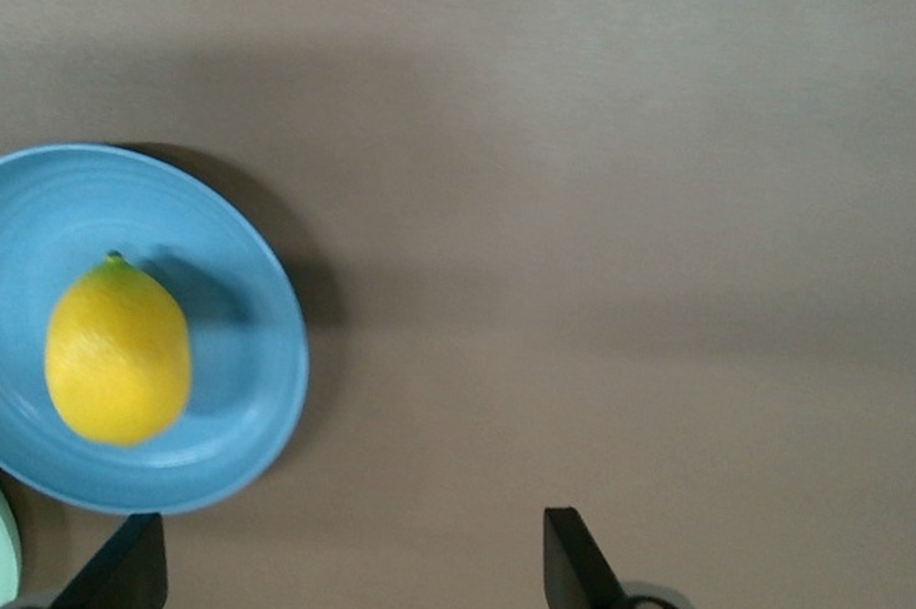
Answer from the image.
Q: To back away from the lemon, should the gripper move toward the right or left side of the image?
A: right
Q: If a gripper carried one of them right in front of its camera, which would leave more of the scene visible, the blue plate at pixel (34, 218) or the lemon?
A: the lemon
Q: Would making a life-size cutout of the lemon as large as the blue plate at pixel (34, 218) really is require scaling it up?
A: yes
